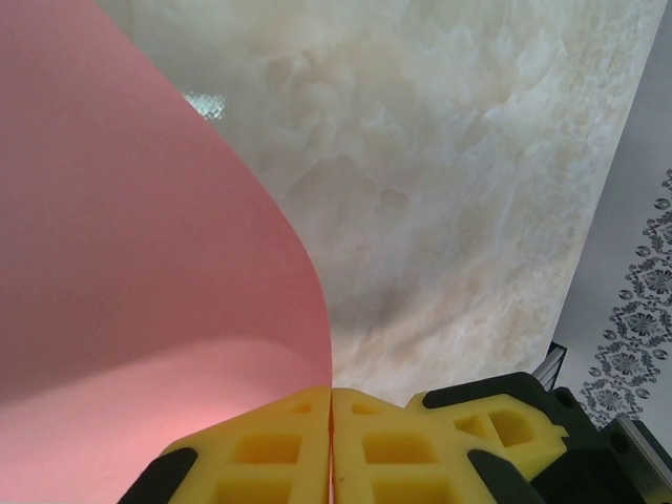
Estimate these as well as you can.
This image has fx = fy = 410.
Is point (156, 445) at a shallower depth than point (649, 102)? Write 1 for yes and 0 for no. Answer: 1
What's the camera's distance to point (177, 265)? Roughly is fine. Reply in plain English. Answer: Judging by eye, point (177, 265) is 11 centimetres from the camera.
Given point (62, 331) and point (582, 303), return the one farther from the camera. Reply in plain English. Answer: As for point (62, 331) and point (582, 303), the farther away is point (582, 303).
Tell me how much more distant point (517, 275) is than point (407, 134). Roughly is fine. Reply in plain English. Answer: The depth of point (517, 275) minus the depth of point (407, 134) comes out to 16 centimetres.
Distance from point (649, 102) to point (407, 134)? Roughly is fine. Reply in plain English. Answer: The segment joining point (407, 134) and point (649, 102) has a length of 48 centimetres.
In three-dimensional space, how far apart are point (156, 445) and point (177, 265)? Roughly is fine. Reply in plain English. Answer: The distance of point (156, 445) from point (177, 265) is about 6 centimetres.
